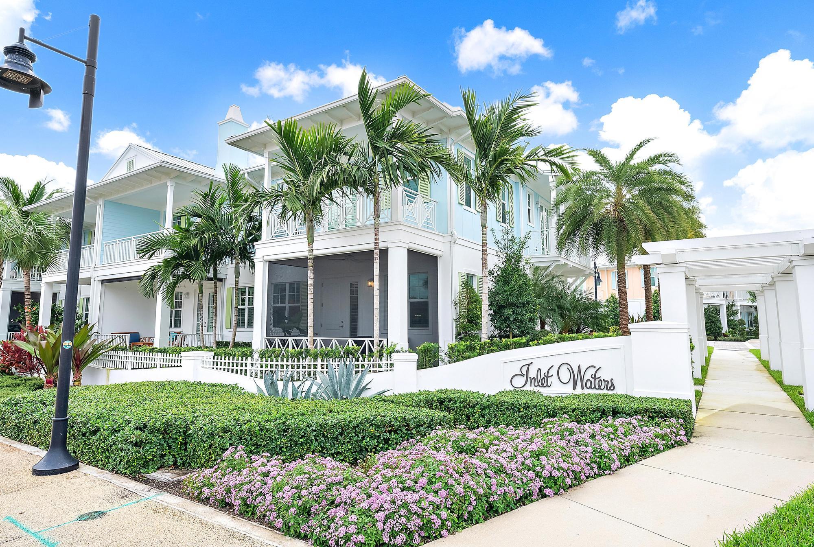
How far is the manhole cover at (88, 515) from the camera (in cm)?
392.0
